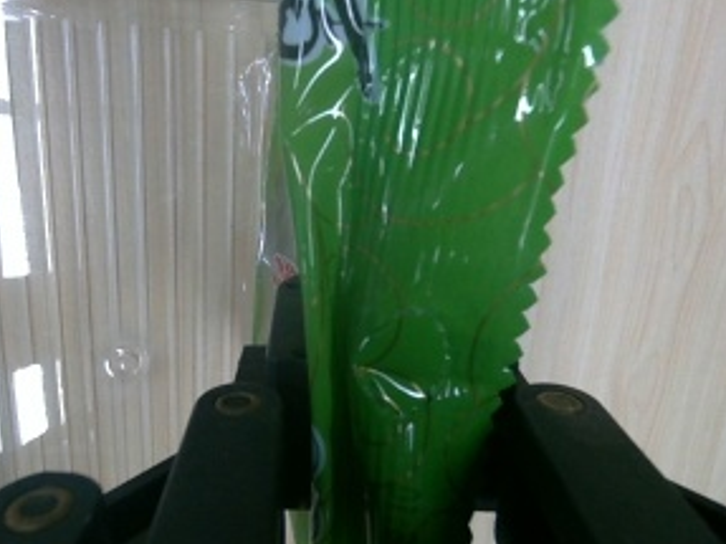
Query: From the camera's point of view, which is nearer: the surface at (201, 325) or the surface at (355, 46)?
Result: The surface at (355, 46) sits closer.
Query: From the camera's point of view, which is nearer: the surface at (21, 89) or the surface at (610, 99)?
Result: The surface at (21, 89) sits closer.
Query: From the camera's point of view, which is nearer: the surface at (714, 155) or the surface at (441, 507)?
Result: The surface at (441, 507) sits closer.
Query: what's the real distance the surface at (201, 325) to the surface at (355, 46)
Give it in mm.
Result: Approximately 160 millimetres.
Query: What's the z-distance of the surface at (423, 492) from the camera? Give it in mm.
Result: About 73 millimetres from the camera.
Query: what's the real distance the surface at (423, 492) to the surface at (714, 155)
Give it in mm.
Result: Straight line: 230 millimetres.
